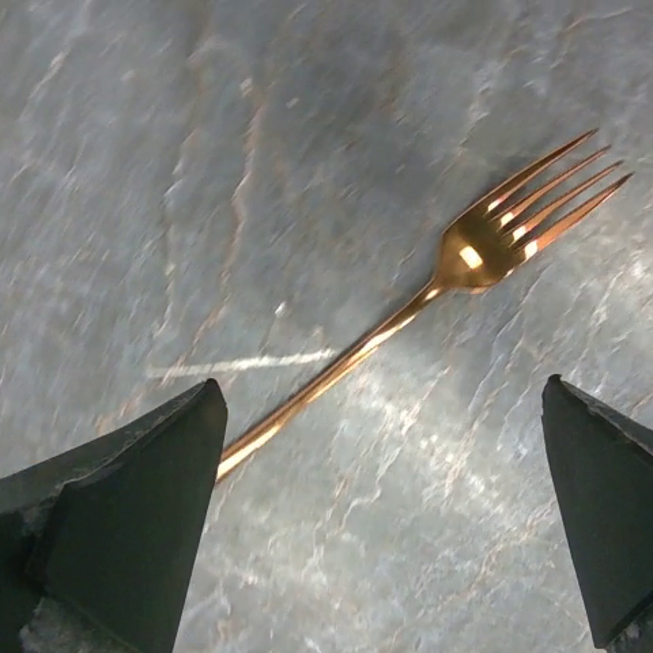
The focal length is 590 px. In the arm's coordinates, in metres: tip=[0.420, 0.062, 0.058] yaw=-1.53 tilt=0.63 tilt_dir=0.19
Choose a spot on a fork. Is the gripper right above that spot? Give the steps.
Fork: pixel (501, 230)
Where the gripper would land: (400, 341)
Error right in the image ≈ 0.031 m
Error up in the image ≈ 0.038 m
Image right, in the arm's axes = (cos(yaw), sin(yaw)) = (cos(-1.53), sin(-1.53)) = (0.041, -0.999)
Image up, in the arm's axes = (-sin(yaw), cos(yaw)) = (0.999, 0.041)
Move = error right × image right + error up × image up = 0.031 × (0.041, -0.999) + 0.038 × (0.999, 0.041) = (0.039, -0.029) m
Target = tip + move = (0.420, 0.062) + (0.039, -0.029) = (0.459, 0.033) m
Length of the move = √(0.039² + (-0.029)²) = 0.049 m
Lined up (within 0.02 m)? 0.049 ≥ 0.02, so no
